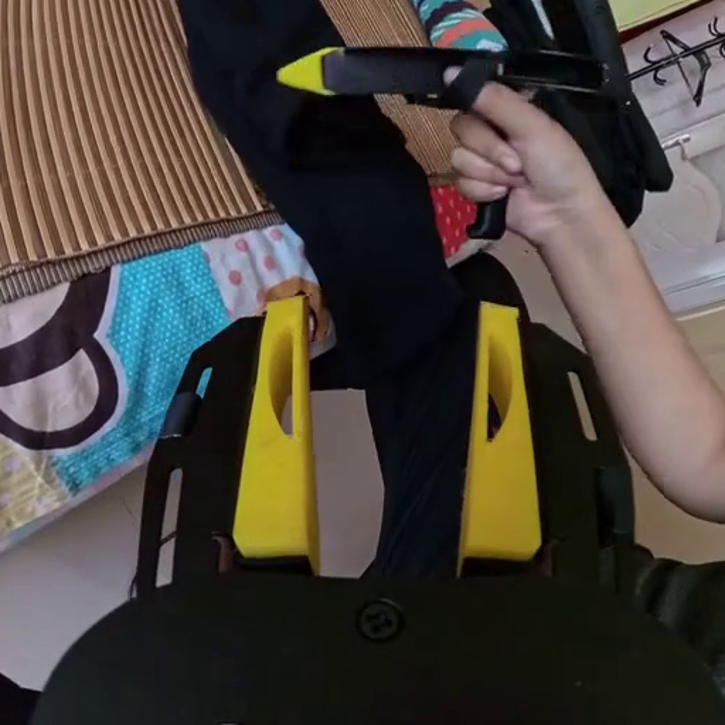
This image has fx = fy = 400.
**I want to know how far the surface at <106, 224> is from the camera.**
20.7 centimetres.

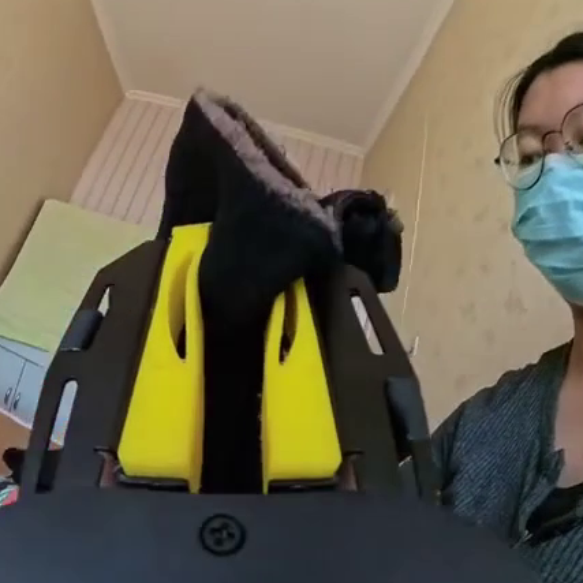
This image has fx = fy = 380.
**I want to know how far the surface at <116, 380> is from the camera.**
7.3 centimetres.

